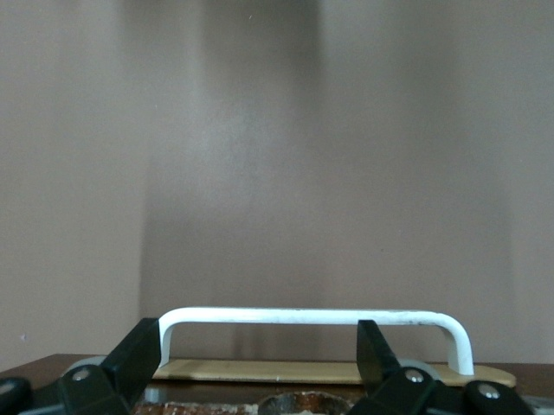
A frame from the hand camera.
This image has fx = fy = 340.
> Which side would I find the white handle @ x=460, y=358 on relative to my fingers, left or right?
right
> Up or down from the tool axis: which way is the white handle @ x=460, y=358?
Down.
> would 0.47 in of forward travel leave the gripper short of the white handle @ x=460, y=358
Yes.
